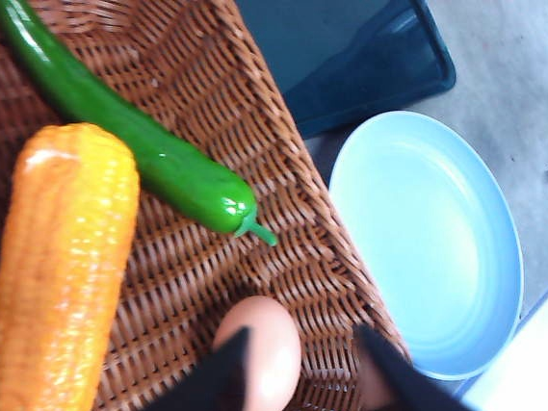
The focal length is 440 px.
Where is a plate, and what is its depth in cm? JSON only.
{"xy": [423, 207], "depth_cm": 36.5}
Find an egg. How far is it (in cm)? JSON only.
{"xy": [274, 351], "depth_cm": 20.6}
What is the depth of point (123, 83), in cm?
24.5
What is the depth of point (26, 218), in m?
0.166
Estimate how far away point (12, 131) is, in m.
0.207
